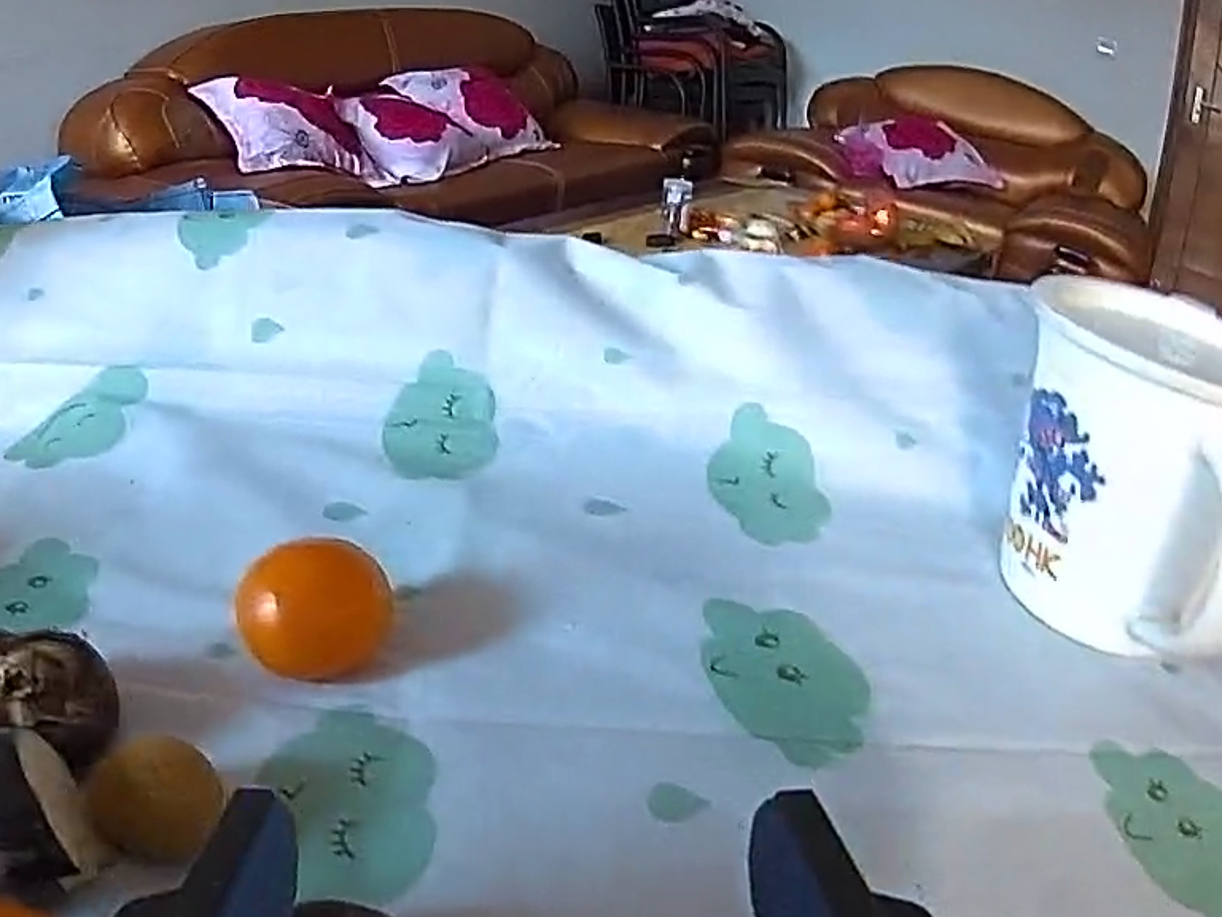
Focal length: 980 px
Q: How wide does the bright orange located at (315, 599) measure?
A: 40 mm.
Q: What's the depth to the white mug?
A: 241 mm.
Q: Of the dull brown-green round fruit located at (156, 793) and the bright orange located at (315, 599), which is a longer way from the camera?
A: The bright orange.
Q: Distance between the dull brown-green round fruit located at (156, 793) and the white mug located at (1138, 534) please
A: 264 mm.
